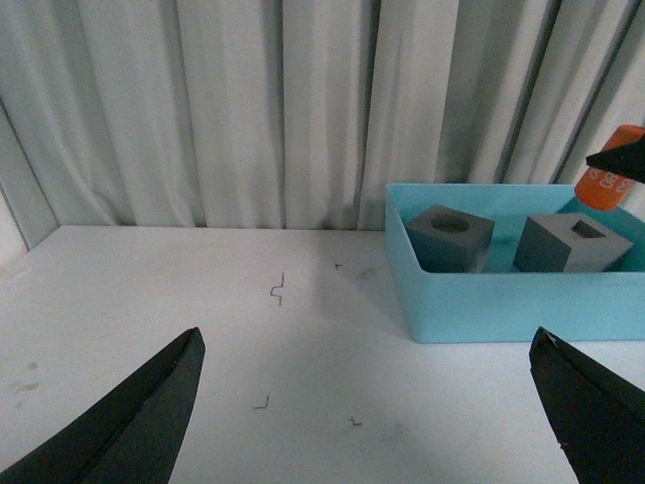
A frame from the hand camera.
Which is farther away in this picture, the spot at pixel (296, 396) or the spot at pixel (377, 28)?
the spot at pixel (377, 28)
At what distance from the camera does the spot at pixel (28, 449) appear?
35.0cm
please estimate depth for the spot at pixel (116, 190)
65.0cm
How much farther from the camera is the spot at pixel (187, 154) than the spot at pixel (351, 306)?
9.2cm
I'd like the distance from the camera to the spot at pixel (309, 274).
57.3cm
